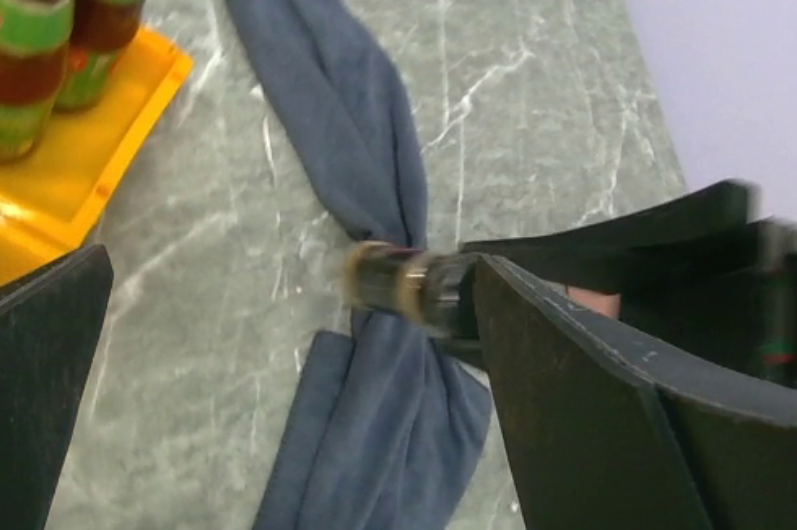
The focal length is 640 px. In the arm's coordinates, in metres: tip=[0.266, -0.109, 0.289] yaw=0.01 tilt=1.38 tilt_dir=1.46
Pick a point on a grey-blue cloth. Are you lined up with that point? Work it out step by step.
Grey-blue cloth: pixel (389, 420)
Spot straight below the gripper: (63, 405)
Gap right in the image ≈ 0.214 m
Gap up in the image ≈ 0.006 m, ignoring height (the point only appears below the landing spot because of the viewpoint)
Image right, in the arm's axes = (cos(yaw), sin(yaw)) = (cos(0.01), sin(0.01)) = (1.000, 0.010)
Image up, in the arm's axes = (-sin(yaw), cos(yaw)) = (-0.010, 1.000)
Move = gap right · image right + gap up · image up = 0.214 · (1.000, 0.010) + 0.006 · (-0.010, 1.000) = (0.214, 0.008) m
Target = tip + move = (0.266, -0.109) + (0.214, 0.008) = (0.480, -0.101) m
Length of the move = √(0.214² + 0.008²) = 0.214 m
Lined up (within 0.02 m)? 0.214 ≥ 0.02, so no
